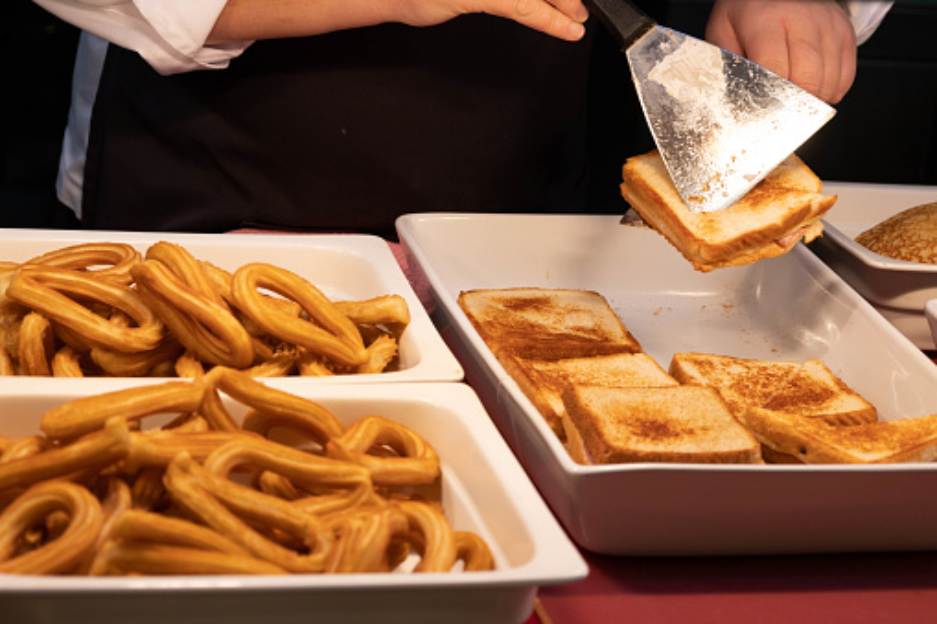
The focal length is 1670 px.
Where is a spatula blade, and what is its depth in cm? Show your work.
Position in the image: (718, 116)
Opposite edges: (626, 50), (781, 161)
Apparent span = √((781 - 626)² + (161 - 50)²) = 191 px
True span ≈ 12.3 cm
Distance = focal length × true span / apparent span = 1670 × 12.3 / 191 = 107.5 cm
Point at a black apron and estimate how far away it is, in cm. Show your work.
Position in the image: (348, 133)
Opposite edges: (91, 155), (617, 111)
Apparent span = √((617 - 91)² + (155 - 111)²) = 528 px
True span ≈ 40.9 cm
Distance = focal length × true span / apparent span = 1670 × 40.9 / 528 = 129.4 cm
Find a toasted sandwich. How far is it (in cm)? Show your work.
Position in the image: (735, 223)
Opposite edges: (632, 207), (821, 223)
Apparent span = √((821 - 632)² + (223 - 207)²) = 190 px
True span ≈ 12.4 cm
Distance = focal length × true span / apparent span = 1670 × 12.4 / 190 = 109.0 cm
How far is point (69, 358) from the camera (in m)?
0.931
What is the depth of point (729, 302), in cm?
121.4
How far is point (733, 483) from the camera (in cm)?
86.2
